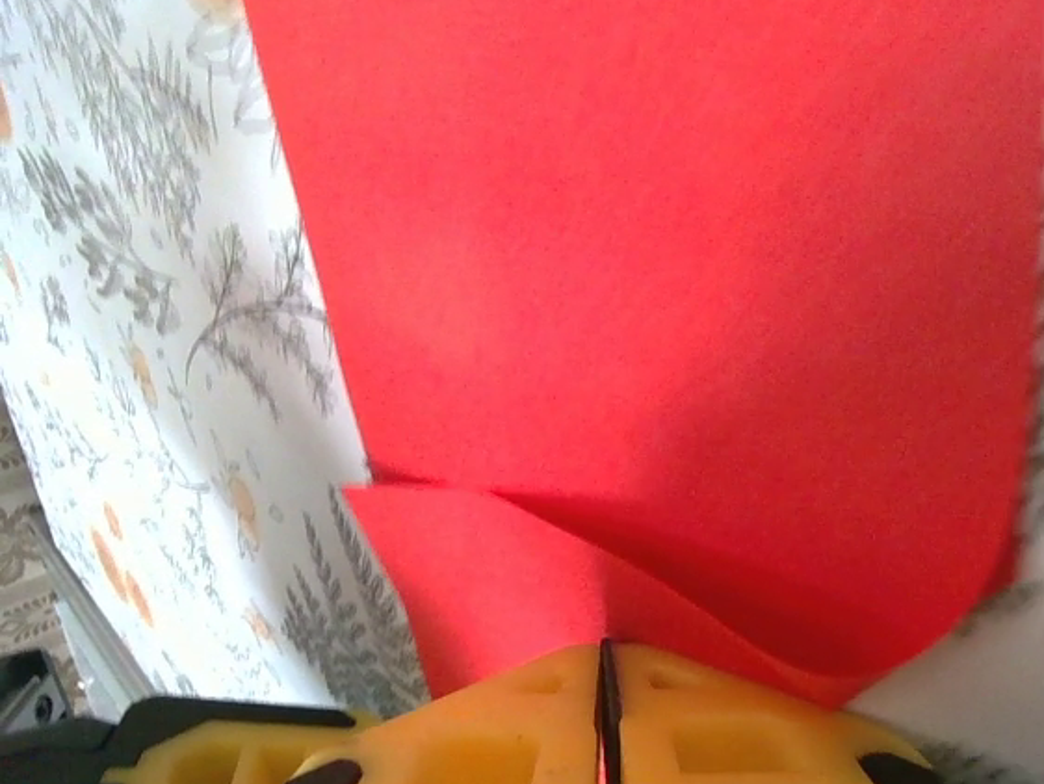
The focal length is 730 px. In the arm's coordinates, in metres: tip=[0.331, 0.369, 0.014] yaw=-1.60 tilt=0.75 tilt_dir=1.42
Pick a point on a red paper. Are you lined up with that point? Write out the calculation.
Red paper: pixel (675, 231)
Going straight down, the gripper lands at: (610, 673)
Error right in the image ≈ 0.010 m
Error up in the image ≈ 0.057 m
Image right, in the arm's axes = (cos(yaw), sin(yaw)) = (cos(-1.60), sin(-1.60)) = (-0.029, -1.000)
Image up, in the arm's axes = (-sin(yaw), cos(yaw)) = (1.000, -0.029)
Move = error right × image right + error up × image up = 0.010 × (-0.029, -1.000) + 0.057 × (1.000, -0.029) = (0.057, -0.012) m
Target = tip + move = (0.331, 0.369) + (0.057, -0.012) = (0.388, 0.357) m
Distance to move = √(0.057² + (-0.012)²) = 0.058 m
Lined up (within 0.02 m)? 0.058 ≥ 0.02, so no
